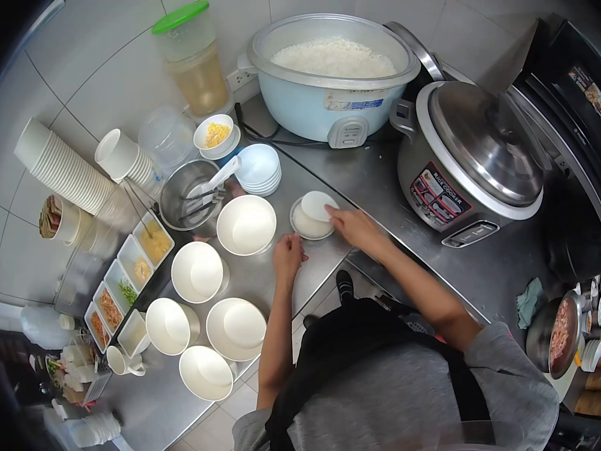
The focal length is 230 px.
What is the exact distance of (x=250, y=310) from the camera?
0.452 metres

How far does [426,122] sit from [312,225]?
32.7cm

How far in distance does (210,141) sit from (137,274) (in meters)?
0.401

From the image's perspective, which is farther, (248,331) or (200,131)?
(200,131)

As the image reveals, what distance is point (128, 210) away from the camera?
18.97 inches

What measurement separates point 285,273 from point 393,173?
41.4 centimetres

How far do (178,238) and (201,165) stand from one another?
18.1 centimetres

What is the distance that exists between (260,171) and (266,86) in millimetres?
246

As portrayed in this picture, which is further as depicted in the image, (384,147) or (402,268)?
(384,147)

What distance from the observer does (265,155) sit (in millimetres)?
525

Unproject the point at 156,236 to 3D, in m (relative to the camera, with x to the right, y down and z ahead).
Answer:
(-0.371, 0.026, 0.511)

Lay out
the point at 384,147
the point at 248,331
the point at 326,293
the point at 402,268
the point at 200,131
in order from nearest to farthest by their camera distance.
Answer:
the point at 402,268, the point at 248,331, the point at 200,131, the point at 384,147, the point at 326,293

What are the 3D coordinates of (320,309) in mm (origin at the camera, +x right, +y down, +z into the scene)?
(111, 498, 1313)

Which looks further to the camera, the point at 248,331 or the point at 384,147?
the point at 384,147

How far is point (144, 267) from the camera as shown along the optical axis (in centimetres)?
50.5

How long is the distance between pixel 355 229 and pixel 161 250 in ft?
1.495

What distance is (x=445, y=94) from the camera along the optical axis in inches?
13.83

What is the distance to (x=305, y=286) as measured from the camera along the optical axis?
0.539 m

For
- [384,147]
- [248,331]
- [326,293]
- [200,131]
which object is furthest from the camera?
[326,293]

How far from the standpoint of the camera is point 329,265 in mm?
548

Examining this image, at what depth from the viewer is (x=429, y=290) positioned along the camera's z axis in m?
0.327

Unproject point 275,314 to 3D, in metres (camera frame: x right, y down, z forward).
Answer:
(-0.048, 0.164, 0.404)

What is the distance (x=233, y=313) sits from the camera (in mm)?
473
